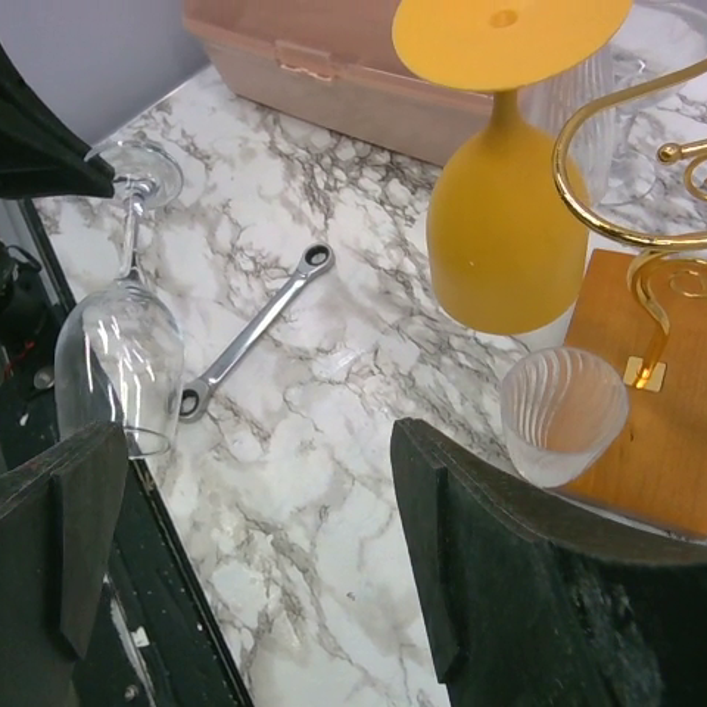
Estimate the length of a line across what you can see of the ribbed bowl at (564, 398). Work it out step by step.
Actual size ≈ 5.4 cm
Opposite edges: (513, 367), (600, 454)
Size in pixels = √((600 - 513)² + (454 - 367)²) = 123 px
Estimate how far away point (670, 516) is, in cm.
38.6
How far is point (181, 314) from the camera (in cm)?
63.2
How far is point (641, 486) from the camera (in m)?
0.400
